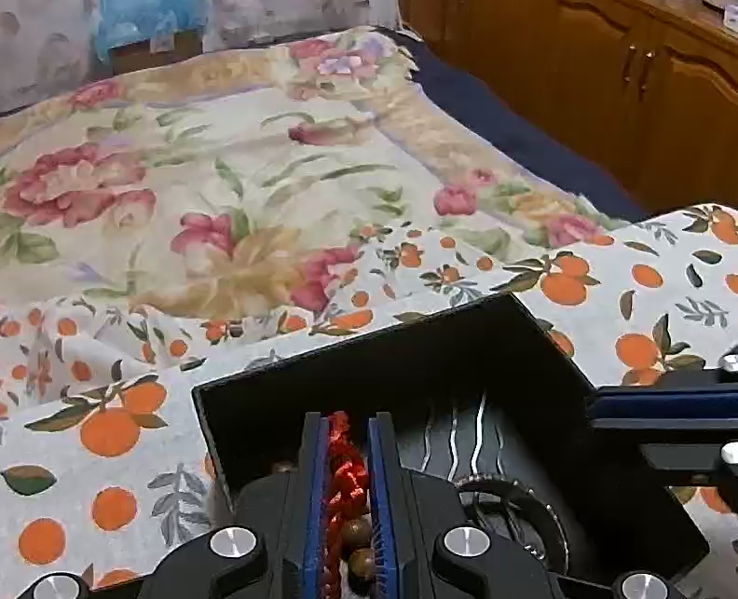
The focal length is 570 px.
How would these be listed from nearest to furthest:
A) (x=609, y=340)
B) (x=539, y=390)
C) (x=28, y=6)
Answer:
(x=539, y=390)
(x=609, y=340)
(x=28, y=6)

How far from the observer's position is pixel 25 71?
1.530 meters

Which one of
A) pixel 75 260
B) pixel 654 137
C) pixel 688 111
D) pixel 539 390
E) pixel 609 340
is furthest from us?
pixel 654 137

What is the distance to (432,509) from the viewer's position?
0.092 metres

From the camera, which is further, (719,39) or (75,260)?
(719,39)

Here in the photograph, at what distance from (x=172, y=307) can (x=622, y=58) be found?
4.147ft

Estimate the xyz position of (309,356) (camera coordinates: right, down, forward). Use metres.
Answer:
(-0.020, 0.019, 0.193)

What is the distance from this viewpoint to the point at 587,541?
20.0 centimetres

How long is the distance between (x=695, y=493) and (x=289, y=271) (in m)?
0.553

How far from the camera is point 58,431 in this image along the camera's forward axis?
22.2 cm

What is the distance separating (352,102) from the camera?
111.0cm

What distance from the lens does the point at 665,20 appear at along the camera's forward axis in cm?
113.4

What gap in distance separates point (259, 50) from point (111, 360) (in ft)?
3.213

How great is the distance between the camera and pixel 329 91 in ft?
3.724

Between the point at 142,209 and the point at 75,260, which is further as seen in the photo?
the point at 142,209

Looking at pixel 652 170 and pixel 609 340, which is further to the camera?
pixel 652 170

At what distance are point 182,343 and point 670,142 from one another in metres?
1.238

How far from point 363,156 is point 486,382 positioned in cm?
75.8

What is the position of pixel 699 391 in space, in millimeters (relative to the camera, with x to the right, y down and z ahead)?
(97, 27, 147)

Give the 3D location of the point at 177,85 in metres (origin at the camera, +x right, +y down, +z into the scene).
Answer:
(-0.406, -0.457, 1.115)

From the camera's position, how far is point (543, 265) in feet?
1.047

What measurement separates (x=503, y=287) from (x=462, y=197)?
0.577m

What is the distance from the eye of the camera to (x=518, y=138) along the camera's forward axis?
3.365ft
